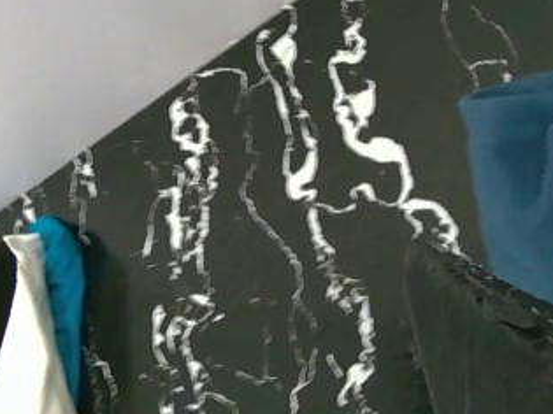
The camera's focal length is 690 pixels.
The difference in camera distance, the surface at (432, 188) minus the surface at (502, 307), is 0.20 m.
The difference in camera distance, the surface at (169, 100) minus the surface at (397, 230), is 0.10 m.
The difference in camera distance, the surface at (251, 295) minus the surface at (478, 204), is 0.06 m.
The surface at (374, 279) has a depth from the camera of 0.32 m.
The distance separating the surface at (169, 100) and the surface at (251, 295) is roughly 0.14 m.
